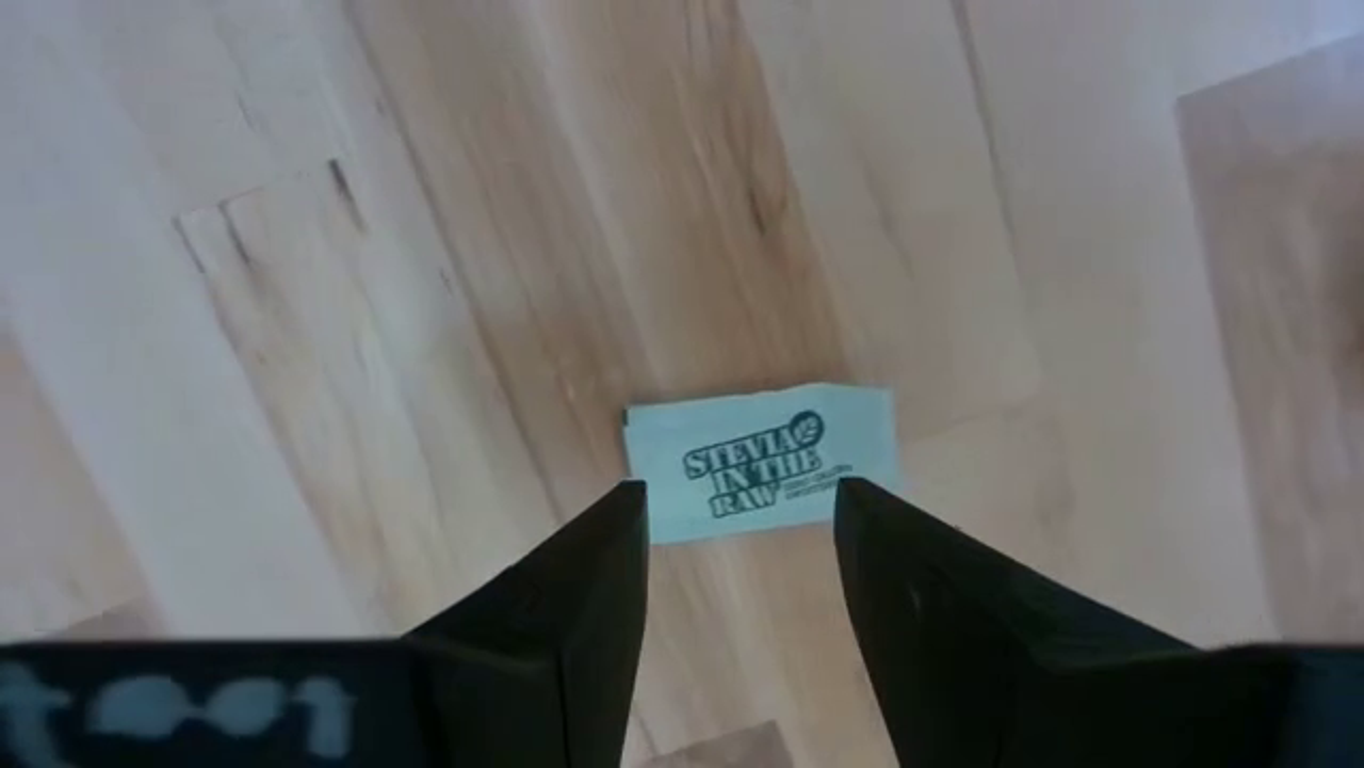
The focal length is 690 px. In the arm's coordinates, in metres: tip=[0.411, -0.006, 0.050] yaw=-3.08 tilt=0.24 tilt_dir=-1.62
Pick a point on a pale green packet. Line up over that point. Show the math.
Pale green packet: at (740, 457)
Spot straight below the gripper: (726, 447)
Error right in the image: about 0.004 m
Error up in the image: about -0.003 m
Image right, in the arm's axes = (cos(yaw), sin(yaw)) = (cos(-3.08), sin(-3.08)) = (-0.998, -0.062)
Image up, in the arm's axes = (-sin(yaw), cos(yaw)) = (0.062, -0.998)
Move = error right * image right + error up * image up = 0.004 * (-0.998, -0.062) + (-0.003) * (0.062, -0.998) = (-0.004, 0.003) m
Goal = tip + move = (0.411, -0.006) + (-0.004, 0.003) = (0.407, -0.003) m
Length of the move = sqrt((-0.004)^2 + 0.003^2) = 0.005 m
Lined up already (within 0.02 m)? 0.005 < 0.02, so yes
